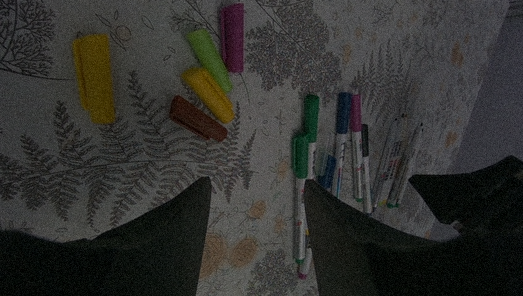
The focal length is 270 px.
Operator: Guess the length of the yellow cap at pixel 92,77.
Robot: Approx. 40 mm
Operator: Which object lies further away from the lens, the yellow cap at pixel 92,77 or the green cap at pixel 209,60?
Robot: The green cap
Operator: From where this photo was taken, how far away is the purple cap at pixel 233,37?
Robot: Approx. 165 mm
